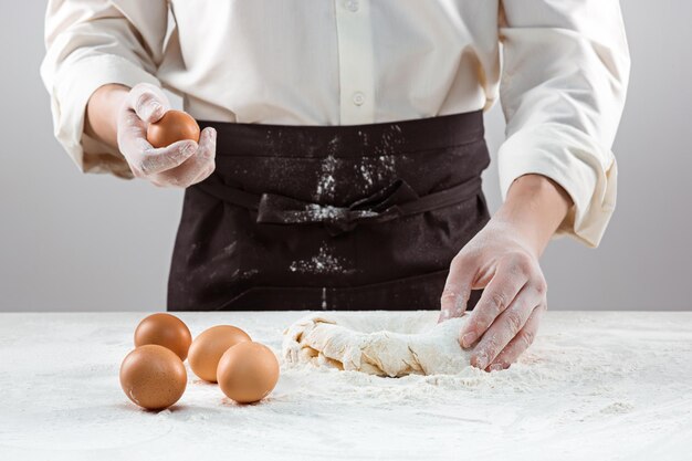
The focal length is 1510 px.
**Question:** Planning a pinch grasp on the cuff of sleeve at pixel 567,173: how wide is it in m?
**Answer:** 0.11

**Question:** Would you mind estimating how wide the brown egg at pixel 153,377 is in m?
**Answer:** 0.05

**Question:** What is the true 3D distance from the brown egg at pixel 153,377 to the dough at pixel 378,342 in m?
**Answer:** 0.19

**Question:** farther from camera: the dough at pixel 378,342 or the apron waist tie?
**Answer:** apron waist tie

